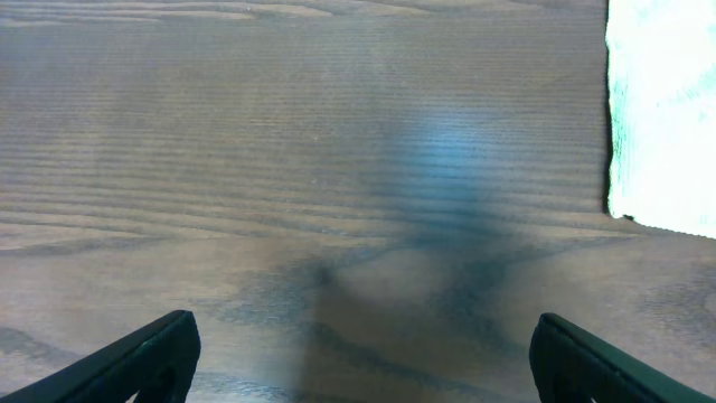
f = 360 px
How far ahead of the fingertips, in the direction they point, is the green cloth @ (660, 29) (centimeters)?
21.1 cm along the approach axis.
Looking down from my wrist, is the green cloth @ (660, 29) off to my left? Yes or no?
no
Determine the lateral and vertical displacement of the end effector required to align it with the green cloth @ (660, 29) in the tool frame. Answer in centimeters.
It's 21.1 cm to the right and 7.0 cm up in the gripper's frame.
